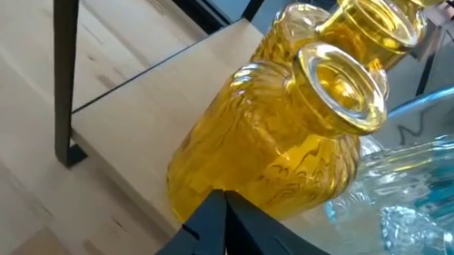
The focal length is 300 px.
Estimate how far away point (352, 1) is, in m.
0.12
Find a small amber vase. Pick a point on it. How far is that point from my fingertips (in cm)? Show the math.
Where the fingertips would meet: pixel (228, 202), depth ≈ 10.9 cm
Small amber vase: pixel (270, 147), depth ≈ 10.6 cm
Forward = object depth - fingertip depth = 10.6 - 10.9 = -0.3 cm
Right of the fingertips ≈ 1.4 cm
Down from the fingertips ≈ -2.0 cm
Total distance = √(forward² + right² + down²) = √((-0.3)² + 1.4² + (-2.0)²) = 2.5 cm
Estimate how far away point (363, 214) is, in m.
0.19
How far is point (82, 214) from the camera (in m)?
0.18
